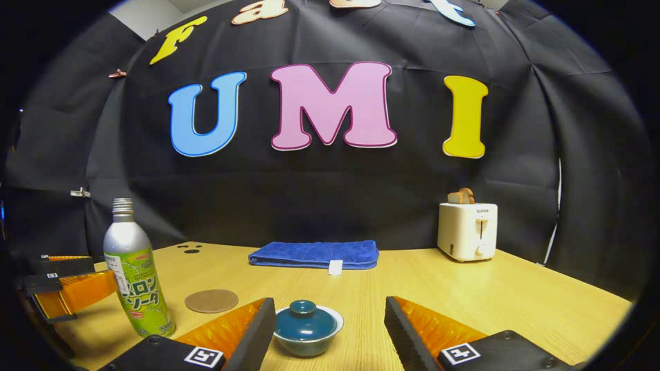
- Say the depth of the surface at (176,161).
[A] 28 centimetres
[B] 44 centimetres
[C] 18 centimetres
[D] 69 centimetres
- [D] 69 centimetres
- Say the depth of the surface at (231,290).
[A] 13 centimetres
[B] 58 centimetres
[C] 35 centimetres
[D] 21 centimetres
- [C] 35 centimetres
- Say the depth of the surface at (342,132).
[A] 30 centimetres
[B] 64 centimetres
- [B] 64 centimetres
